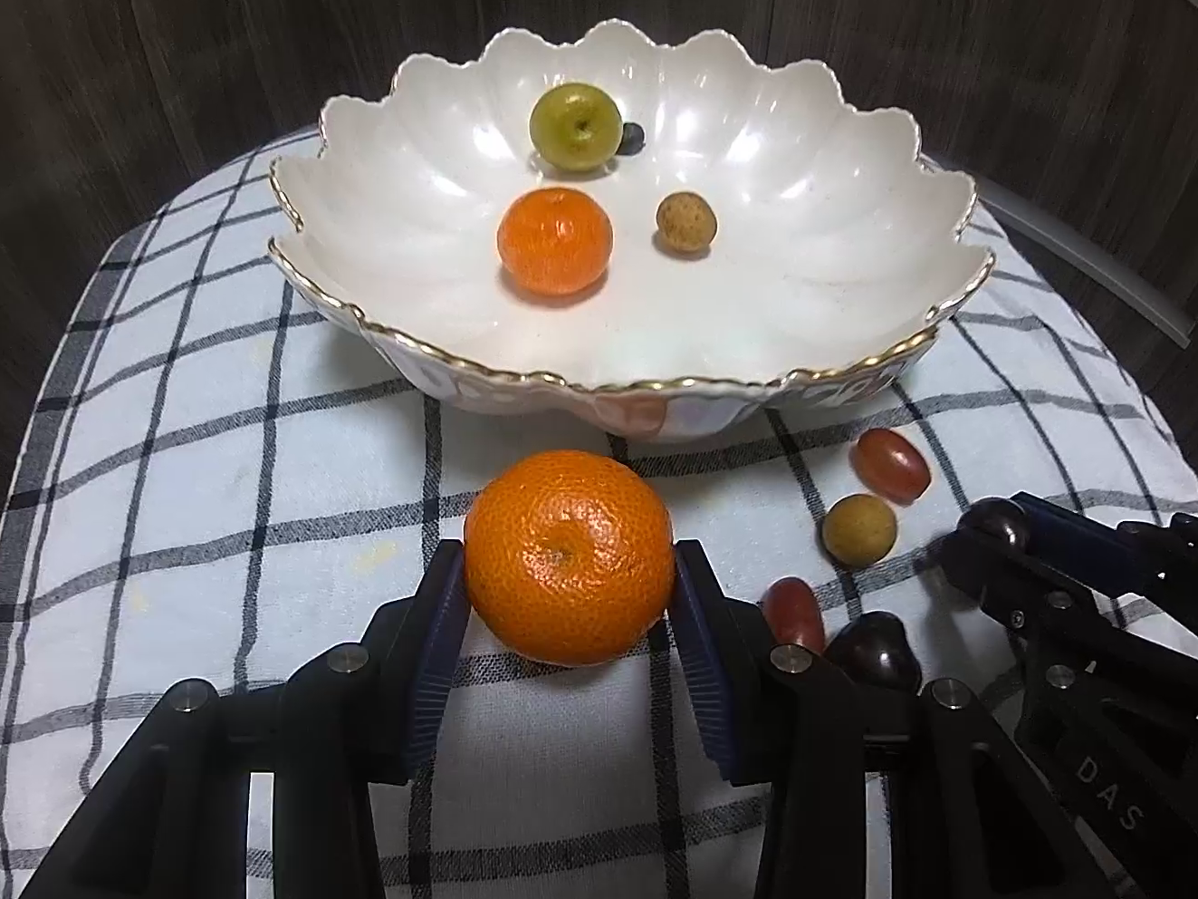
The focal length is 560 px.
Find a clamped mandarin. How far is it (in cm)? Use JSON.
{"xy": [569, 555], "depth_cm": 10.3}
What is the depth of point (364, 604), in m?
0.15
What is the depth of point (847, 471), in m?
0.17
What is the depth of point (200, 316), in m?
0.23
